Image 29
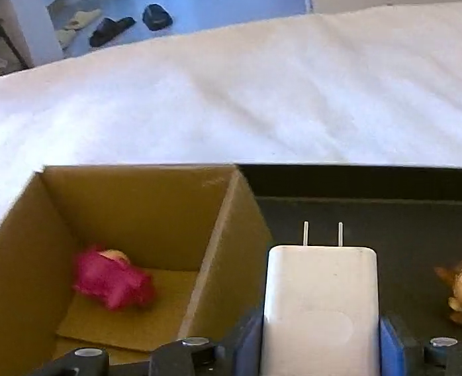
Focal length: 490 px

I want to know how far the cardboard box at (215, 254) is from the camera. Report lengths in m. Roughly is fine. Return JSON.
{"value_m": 0.24}

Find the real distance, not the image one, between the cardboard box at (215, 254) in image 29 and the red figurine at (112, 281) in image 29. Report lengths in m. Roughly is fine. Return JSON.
{"value_m": 0.12}

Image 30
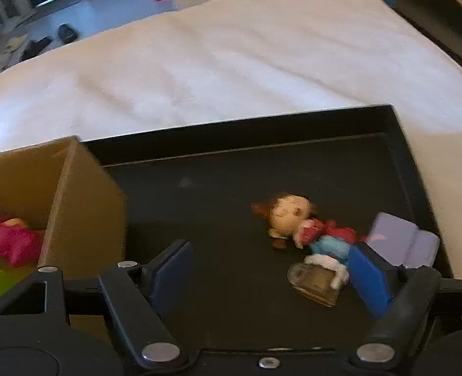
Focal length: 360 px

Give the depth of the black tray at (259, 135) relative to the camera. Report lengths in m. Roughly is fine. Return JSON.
{"value_m": 0.33}

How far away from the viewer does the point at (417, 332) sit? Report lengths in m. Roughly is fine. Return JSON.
{"value_m": 0.06}

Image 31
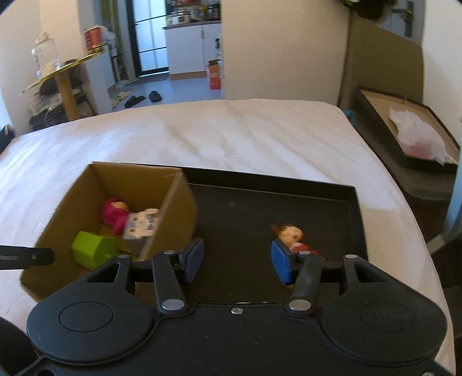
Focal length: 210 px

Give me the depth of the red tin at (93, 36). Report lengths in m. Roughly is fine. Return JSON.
{"value_m": 0.70}

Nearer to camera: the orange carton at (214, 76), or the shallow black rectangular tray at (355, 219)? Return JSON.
{"value": "shallow black rectangular tray"}

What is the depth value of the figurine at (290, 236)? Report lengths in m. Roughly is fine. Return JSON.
{"value_m": 0.26}

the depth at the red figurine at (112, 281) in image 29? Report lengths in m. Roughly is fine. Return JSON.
{"value_m": 0.32}

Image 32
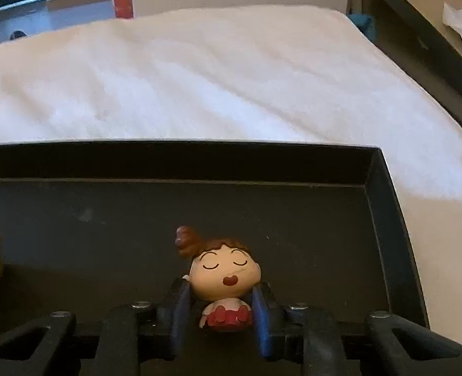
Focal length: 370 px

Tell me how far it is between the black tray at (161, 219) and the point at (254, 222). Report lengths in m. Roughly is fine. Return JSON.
{"value_m": 0.06}

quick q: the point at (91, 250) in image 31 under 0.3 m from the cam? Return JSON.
{"value": true}

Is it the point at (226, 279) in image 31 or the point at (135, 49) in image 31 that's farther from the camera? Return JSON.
{"value": "point at (135, 49) in image 31"}

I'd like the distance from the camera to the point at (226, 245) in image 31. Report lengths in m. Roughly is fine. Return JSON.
{"value_m": 0.28}

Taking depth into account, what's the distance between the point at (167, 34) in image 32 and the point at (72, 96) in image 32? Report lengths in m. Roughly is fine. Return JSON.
{"value_m": 0.18}

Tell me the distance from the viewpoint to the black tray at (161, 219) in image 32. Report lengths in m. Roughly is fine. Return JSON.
{"value_m": 0.23}

